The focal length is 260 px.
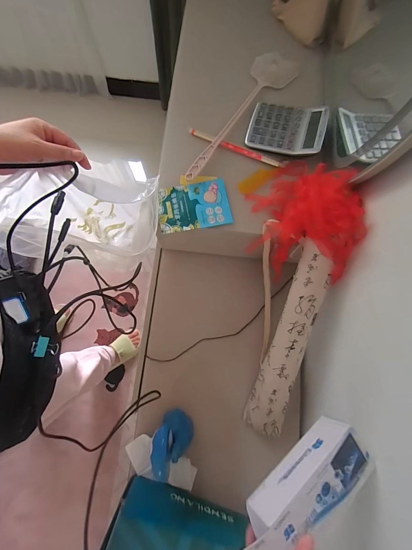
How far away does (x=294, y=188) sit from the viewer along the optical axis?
57.0 centimetres

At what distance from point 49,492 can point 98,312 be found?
0.80m

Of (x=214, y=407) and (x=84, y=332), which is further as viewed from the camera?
(x=84, y=332)

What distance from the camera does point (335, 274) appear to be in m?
0.54

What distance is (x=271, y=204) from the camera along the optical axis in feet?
1.87

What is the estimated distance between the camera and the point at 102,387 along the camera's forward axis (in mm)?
1239

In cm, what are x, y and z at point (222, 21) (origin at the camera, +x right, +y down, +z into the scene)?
(5.3, -80.5, 81.7)

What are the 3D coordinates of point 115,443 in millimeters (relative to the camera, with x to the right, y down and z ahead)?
(-419, 777, 1192)

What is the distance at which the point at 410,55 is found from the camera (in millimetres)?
629

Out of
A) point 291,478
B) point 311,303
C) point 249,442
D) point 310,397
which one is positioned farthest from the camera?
point 310,397

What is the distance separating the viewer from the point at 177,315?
707 mm

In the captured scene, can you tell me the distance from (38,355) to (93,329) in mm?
1022

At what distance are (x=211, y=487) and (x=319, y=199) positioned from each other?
67.6cm

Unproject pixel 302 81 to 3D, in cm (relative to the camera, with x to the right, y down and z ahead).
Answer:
(25.5, -50.9, 67.6)

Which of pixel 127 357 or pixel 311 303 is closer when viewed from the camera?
pixel 311 303

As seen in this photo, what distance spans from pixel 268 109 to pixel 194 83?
0.42 metres

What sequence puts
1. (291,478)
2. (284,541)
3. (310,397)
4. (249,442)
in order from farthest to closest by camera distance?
(310,397) > (249,442) > (291,478) > (284,541)

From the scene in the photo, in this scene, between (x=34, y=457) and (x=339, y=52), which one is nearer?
(x=339, y=52)

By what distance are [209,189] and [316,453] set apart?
52.1 cm

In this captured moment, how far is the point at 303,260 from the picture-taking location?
0.55 metres

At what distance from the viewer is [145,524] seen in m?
0.49

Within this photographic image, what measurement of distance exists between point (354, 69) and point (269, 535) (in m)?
0.97

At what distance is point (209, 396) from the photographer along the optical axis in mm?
658
